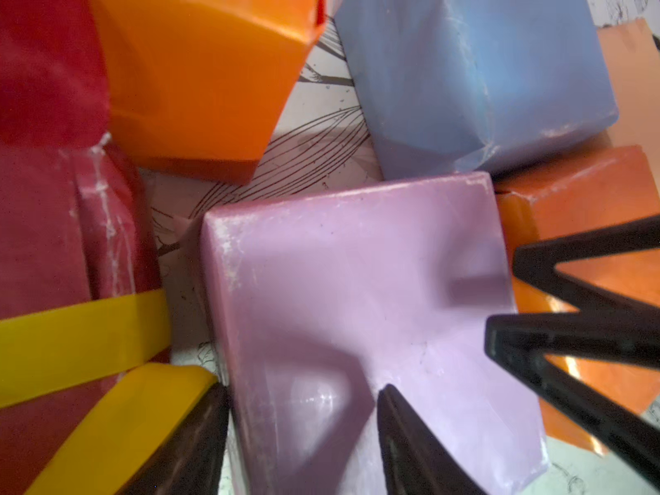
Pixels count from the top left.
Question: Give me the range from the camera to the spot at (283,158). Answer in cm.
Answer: 17.6

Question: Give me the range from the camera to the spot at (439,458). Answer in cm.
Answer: 7.1

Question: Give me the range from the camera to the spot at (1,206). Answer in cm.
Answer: 6.2

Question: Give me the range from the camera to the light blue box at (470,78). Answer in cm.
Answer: 13.8

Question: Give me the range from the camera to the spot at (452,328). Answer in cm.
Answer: 11.7

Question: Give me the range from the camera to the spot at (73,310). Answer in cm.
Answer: 6.9

